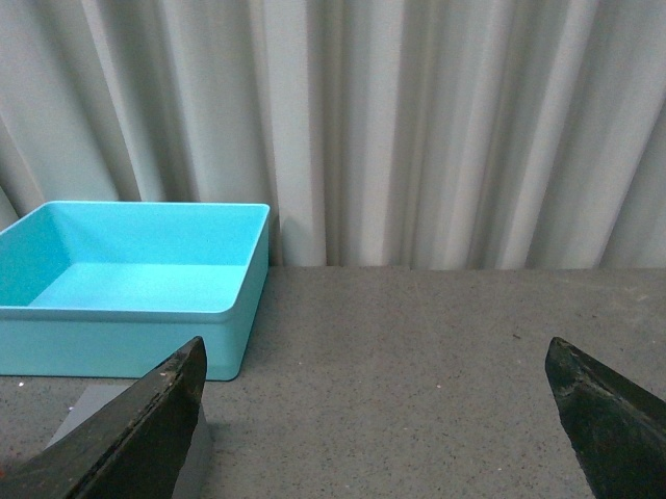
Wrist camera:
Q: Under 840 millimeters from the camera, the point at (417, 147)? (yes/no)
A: Yes.
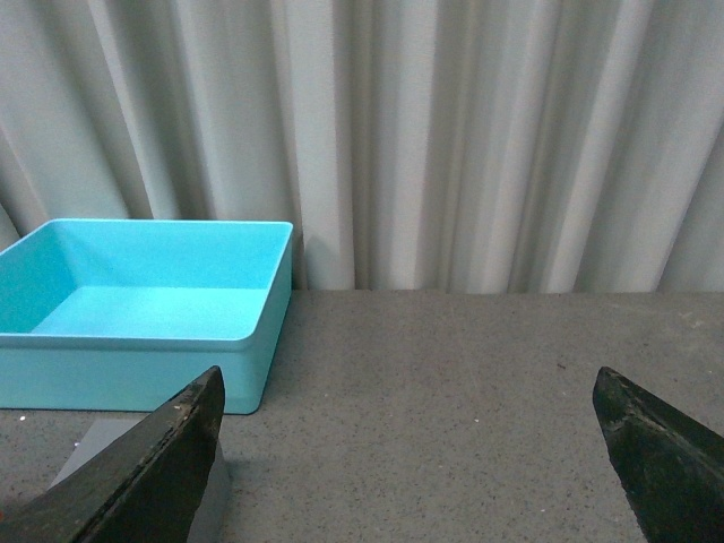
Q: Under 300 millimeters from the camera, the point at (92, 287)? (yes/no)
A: No.
